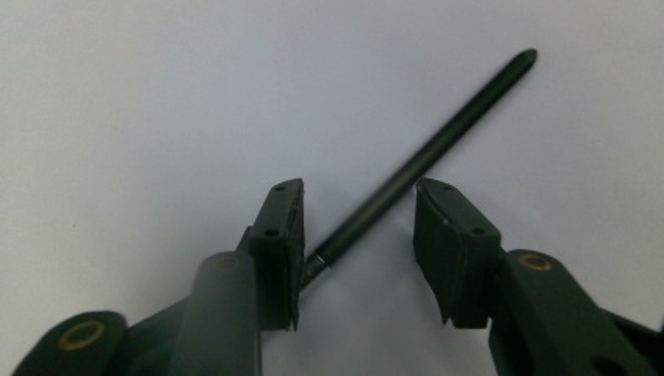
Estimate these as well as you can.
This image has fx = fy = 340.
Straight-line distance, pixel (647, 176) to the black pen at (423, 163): 74 millimeters.
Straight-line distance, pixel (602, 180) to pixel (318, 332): 105 millimeters.
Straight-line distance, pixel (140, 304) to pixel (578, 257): 139 millimeters.
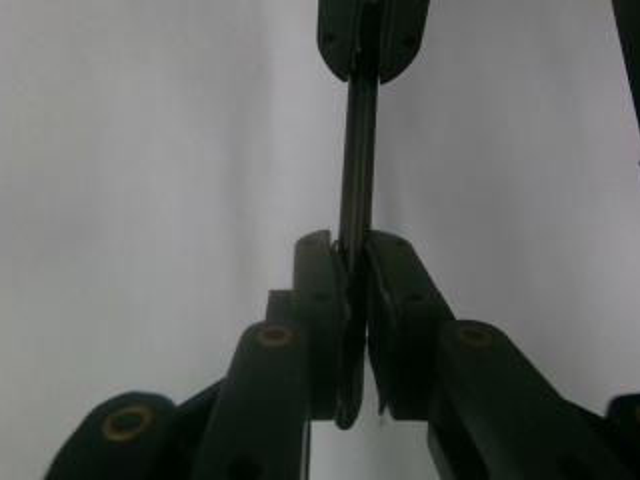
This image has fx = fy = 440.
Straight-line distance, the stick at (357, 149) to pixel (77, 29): 160 millimeters.
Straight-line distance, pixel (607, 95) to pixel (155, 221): 188 millimeters.
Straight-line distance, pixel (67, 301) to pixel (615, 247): 206 millimeters.
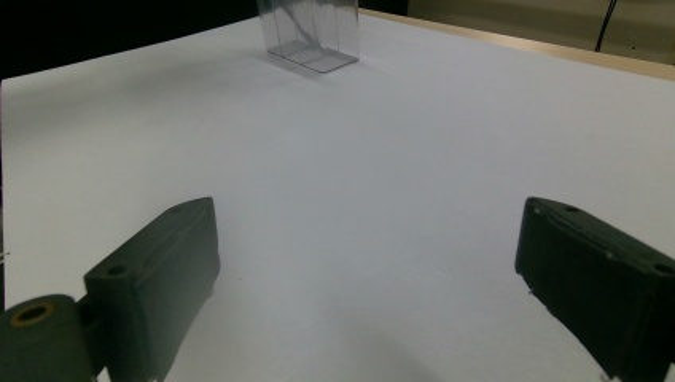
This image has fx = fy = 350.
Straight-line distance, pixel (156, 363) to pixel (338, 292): 115 millimeters.
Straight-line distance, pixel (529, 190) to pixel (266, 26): 362 millimeters.
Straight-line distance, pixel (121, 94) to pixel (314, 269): 350 millimeters.
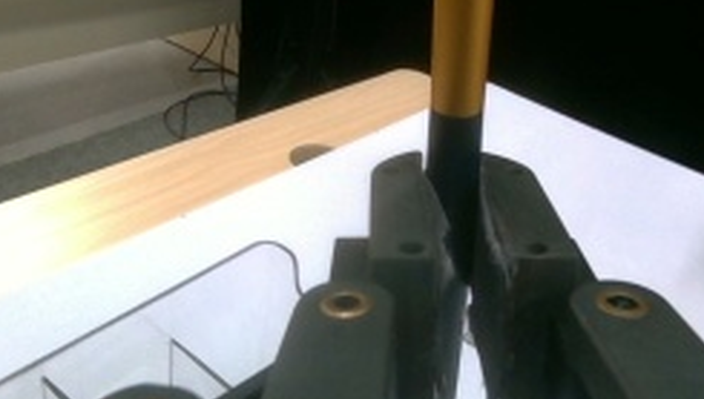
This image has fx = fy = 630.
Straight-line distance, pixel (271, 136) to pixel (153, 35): 1331 millimeters.
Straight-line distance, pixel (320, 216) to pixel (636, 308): 355 millimeters.
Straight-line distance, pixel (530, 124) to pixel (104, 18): 1309 millimeters.
